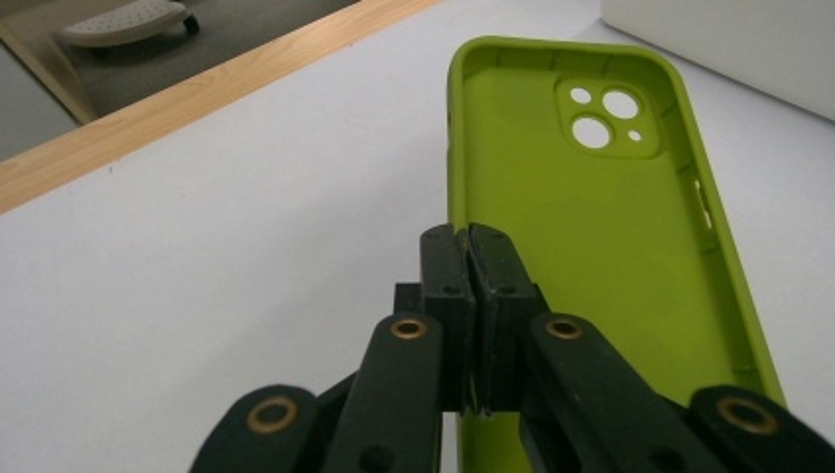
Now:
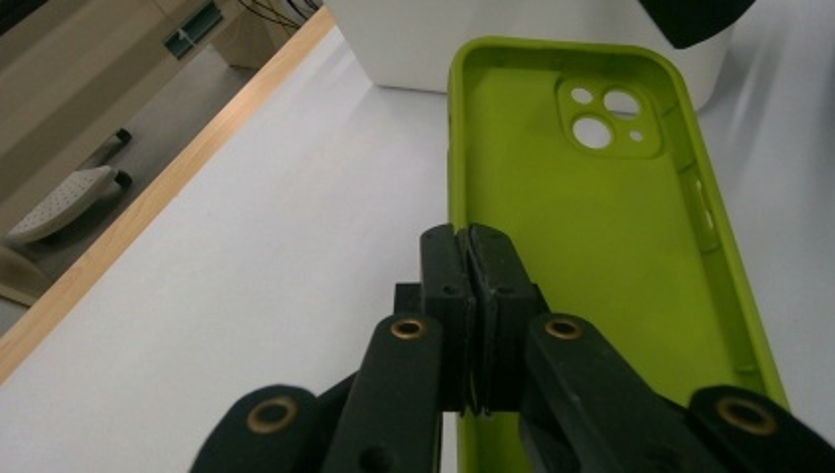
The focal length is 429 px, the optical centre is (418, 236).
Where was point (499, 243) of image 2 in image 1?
on the gripper
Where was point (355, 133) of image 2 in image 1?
hidden
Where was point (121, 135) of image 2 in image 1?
out of view
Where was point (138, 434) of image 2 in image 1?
[286, 261]
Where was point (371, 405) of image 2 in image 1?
on the gripper
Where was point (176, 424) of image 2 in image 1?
[333, 267]
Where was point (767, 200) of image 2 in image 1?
out of view
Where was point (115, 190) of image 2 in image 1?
[179, 31]
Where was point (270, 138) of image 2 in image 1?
[469, 29]
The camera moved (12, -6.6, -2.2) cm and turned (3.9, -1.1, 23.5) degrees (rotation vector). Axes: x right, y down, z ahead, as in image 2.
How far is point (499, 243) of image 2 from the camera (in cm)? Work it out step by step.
Same point in image 1: it moves with the camera, so can't triangulate
Estimated depth ≈ 9.2 cm
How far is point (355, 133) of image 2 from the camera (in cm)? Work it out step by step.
Same point in image 1: hidden, so can't triangulate
Estimated depth ≈ 36.0 cm
